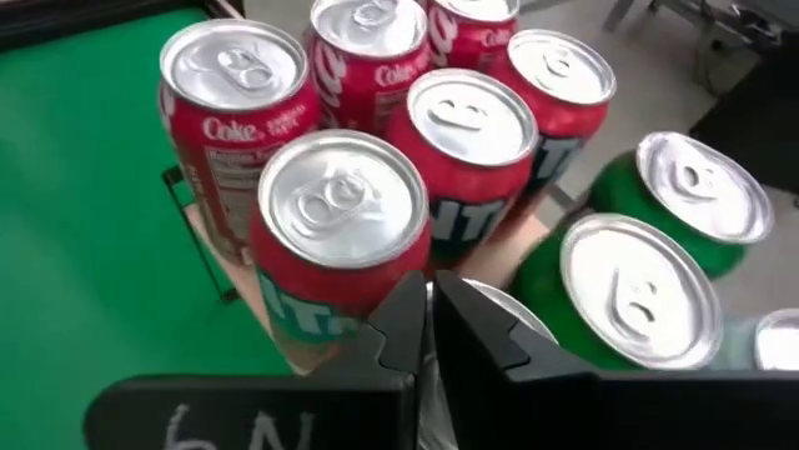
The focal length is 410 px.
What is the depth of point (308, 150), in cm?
13.8
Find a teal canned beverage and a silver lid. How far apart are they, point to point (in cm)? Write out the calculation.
Teal canned beverage: pixel (762, 338), depth ≈ 12.9 cm
Silver lid: pixel (342, 193), depth ≈ 13.0 cm
Gap across the image ≈ 14.2 cm
Depth gap = 13.0 - 12.9 = 0.1 cm
Distance = √(gap across the image² + depth gap²) = √(14.2² + 0.1²) = 14.2 cm
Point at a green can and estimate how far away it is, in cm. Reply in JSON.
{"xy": [672, 183], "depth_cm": 15.8}
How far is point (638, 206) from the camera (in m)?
0.159
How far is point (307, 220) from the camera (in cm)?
12.3
